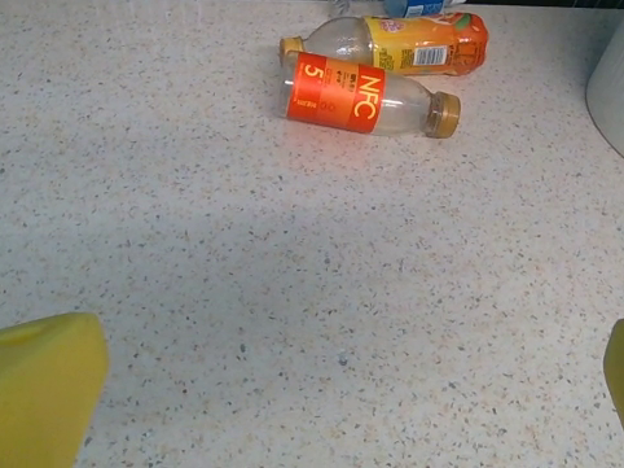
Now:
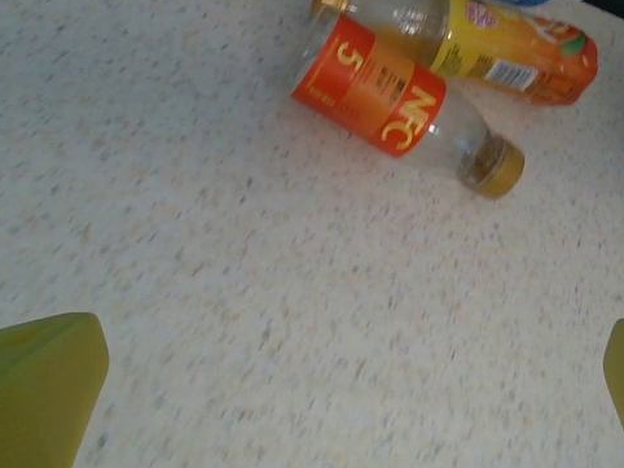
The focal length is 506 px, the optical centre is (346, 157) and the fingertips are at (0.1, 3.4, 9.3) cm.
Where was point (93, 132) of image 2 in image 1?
[170, 178]
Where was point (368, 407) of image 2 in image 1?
[416, 287]
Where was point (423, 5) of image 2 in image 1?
[351, 32]
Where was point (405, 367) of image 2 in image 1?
[433, 256]
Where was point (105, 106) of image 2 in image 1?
[171, 162]
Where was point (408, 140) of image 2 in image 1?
[373, 110]
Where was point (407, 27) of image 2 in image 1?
[346, 49]
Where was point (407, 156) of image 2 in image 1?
[378, 123]
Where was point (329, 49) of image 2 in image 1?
[299, 71]
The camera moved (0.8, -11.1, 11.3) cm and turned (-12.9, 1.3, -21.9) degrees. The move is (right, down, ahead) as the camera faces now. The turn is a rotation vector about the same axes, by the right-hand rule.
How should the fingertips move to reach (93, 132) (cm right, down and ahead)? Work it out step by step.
Same point in image 1: (170, 178)
Lens distortion: small
Without the rotation = (170, 178) rotated by (12.9, -1.3, 21.9) degrees = (179, -7)
Parallax in y = -7 − 132 = -139 px
Pixels from centre = -7 − 157 = -164 px
Depth = (focal length × move down − pixels from centre × move ahead) ÷ parallax = (506 × (-11.1) − (-164) × 11.3) ÷ (-139) = (-5616.6 − (-1853.2)) ÷ (-139) = -3763.4 ÷ (-139) = 27.1 cm
Right of the camera ≈ -13.7 cm
Down from the camera ≈ -1.3 cm
From the fingertips = (right, down, depth) − fingertips = (-13.7, -1.3, 27.1) − (0.1, 3.4, 9.3) = (-13.8, -4.7, 17.8) cm
If I closed now, would that point be between the fingertips? no
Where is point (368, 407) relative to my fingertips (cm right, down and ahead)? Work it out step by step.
Same point in image 1: (416, 287)
Lens distortion: small
Without the rotation = (416, 287) rotated by (12.9, -1.3, 21.9) degrees = (372, 187)
Parallax in y = 187 − 407 = -220 px
Pixels from centre = 187 − 157 = 30 px
Depth = (focal length × move down − pixels from centre × move ahead) ÷ parallax = (506 × (-11.1) − 30 × 11.3) ÷ (-220) = (-5616.6 − 339) ÷ (-220) = -5955.6 ÷ (-220) = 27.1 cm
Right of the camera = (x − centre x) × depth ÷ focal length = (368 − 346) × 27.1 ÷ 506 = 1.2 cm
Down from the camera = (y − centre y) × depth ÷ focal length = (407 − 157) × 27.1 ÷ 506 = 13.4 cm
From the fingertips = (right, down, depth) − fingertips = (1.2, 13.4, 27.1) − (0.1, 3.4, 9.3) = (1.1, 10.0, 17.8) cm
If I closed now, would that point be between the fingertips? no
